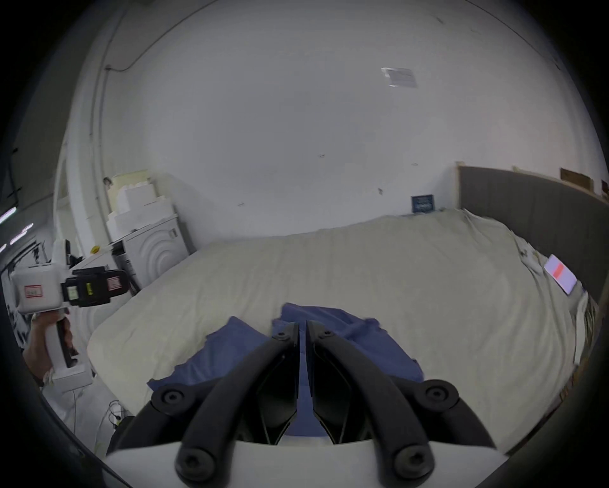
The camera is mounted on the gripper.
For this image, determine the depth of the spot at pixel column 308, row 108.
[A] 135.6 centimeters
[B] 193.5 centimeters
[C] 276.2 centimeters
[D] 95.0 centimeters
D
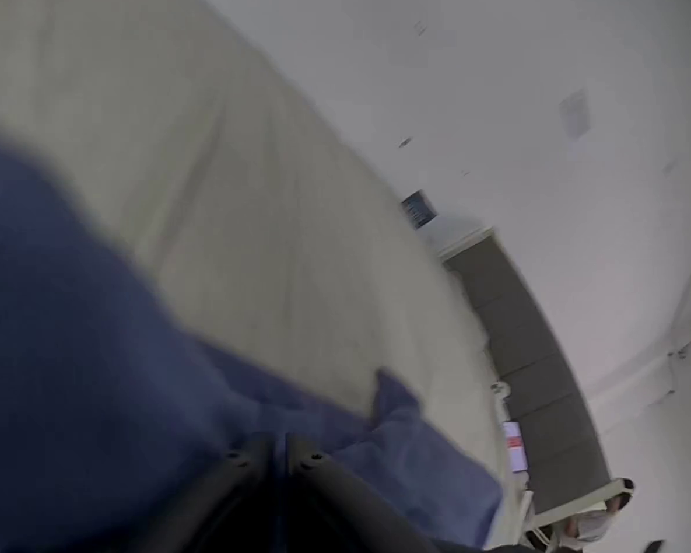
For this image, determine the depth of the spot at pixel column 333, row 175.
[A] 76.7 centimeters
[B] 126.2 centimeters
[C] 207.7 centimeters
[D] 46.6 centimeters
D
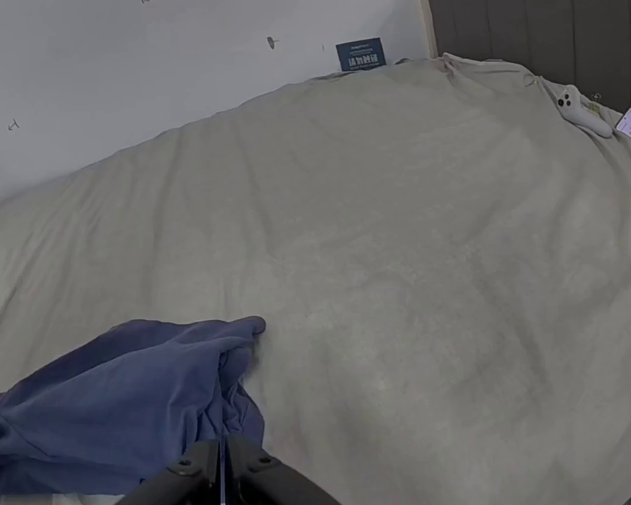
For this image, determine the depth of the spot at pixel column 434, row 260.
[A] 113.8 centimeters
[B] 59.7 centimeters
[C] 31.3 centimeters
C
